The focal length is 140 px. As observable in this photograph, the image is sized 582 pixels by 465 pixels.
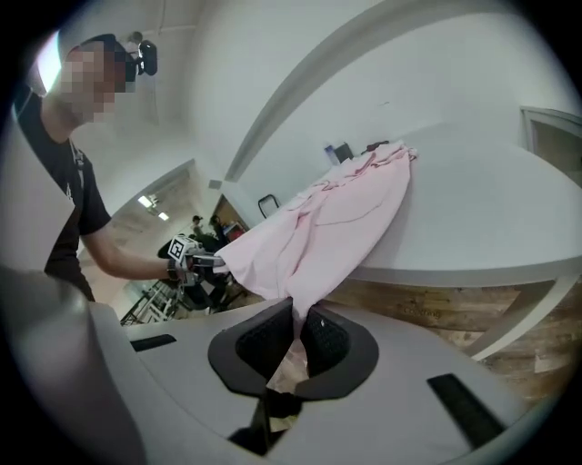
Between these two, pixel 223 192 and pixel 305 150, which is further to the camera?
pixel 223 192

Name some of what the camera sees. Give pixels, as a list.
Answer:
- fabric (314, 244)

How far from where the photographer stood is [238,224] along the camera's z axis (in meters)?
3.403

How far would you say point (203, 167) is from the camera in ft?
6.334

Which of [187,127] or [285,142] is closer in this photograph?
[285,142]

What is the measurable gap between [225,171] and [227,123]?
784 mm

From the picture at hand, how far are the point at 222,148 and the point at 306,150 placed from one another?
1.205 meters

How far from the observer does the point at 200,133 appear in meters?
1.575

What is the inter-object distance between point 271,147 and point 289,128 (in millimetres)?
323

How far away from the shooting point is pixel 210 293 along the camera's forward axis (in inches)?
46.54

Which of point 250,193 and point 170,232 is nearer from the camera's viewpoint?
point 250,193

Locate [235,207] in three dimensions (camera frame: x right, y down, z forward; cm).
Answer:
(-113.0, -45.5, 245.6)

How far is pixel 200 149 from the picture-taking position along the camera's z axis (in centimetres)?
188.6

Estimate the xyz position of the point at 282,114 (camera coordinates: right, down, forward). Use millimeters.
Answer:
(-107, -1004, 967)

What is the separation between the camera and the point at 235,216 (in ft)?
10.957

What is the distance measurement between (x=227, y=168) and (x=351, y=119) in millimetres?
1706

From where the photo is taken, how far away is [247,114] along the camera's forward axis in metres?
0.979

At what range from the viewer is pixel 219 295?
130.9 cm
